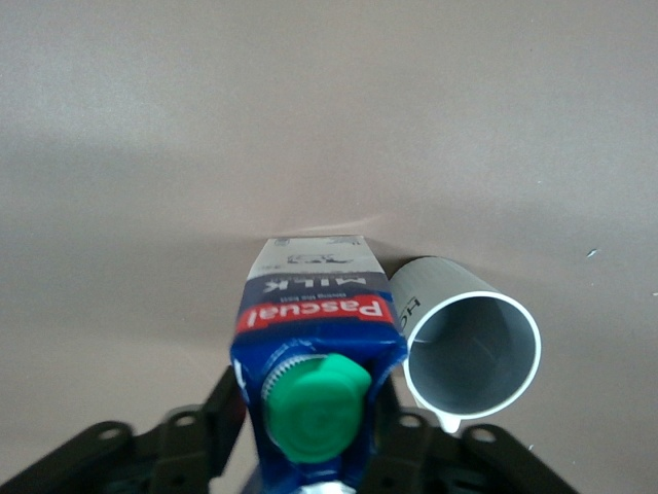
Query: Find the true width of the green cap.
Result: ~3 centimetres
